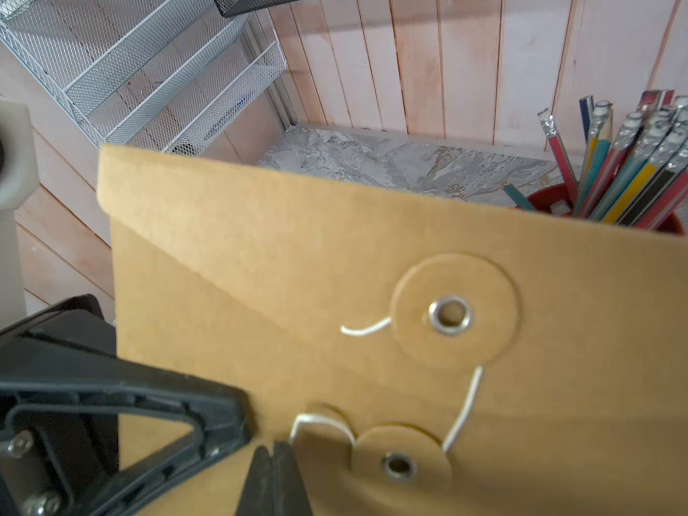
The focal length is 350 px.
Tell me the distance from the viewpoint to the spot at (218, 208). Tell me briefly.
From the viewpoint of this photo, the spot at (218, 208) is 7.4 cm away.
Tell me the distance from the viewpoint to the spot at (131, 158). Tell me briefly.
From the viewpoint of this photo, the spot at (131, 158) is 7.1 cm away.
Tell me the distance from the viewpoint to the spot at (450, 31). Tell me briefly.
From the viewpoint of this photo, the spot at (450, 31) is 49.5 cm away.
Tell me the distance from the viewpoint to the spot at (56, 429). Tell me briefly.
From the viewpoint of this photo, the spot at (56, 429) is 8.4 cm away.
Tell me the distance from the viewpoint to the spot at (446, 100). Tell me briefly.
From the viewpoint of this photo, the spot at (446, 100) is 56.6 cm away.
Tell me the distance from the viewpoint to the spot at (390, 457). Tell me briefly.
From the viewpoint of this photo, the spot at (390, 457) is 8.7 cm away.
